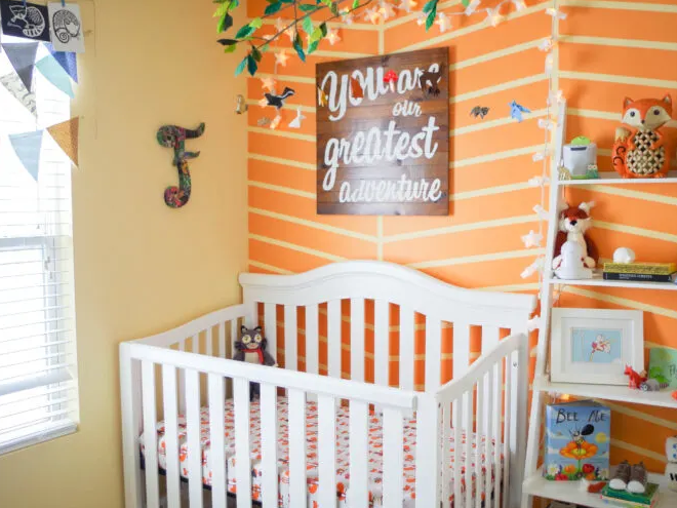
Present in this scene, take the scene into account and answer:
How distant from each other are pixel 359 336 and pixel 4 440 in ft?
4.31

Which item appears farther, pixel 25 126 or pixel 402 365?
pixel 402 365

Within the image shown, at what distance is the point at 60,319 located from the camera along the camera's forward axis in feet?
7.87

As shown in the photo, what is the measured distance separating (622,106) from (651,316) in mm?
699

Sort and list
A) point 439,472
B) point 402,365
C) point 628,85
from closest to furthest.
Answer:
point 439,472, point 628,85, point 402,365

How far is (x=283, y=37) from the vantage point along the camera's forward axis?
9.52 ft

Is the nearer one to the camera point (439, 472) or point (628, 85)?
point (439, 472)

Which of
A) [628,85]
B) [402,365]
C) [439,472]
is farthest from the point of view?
[402,365]

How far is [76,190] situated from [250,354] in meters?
0.99

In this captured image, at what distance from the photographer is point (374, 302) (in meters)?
2.73

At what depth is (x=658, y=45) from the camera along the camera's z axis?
2148 mm

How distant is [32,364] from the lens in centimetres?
234

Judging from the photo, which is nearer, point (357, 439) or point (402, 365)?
point (357, 439)

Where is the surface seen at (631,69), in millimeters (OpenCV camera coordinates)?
(953, -601, 2198)

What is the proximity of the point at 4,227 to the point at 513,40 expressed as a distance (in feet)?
6.04

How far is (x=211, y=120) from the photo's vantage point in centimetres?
290

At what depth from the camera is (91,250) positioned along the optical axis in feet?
8.04

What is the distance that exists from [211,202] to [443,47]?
45.4 inches

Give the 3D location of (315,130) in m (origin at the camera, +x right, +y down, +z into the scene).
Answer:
(-0.10, -0.52, 2.88)

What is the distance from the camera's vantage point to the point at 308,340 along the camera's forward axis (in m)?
2.90

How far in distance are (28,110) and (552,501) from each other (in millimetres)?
2220

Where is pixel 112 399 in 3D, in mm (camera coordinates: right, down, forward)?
(-846, 545, 2563)

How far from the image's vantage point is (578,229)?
2204mm
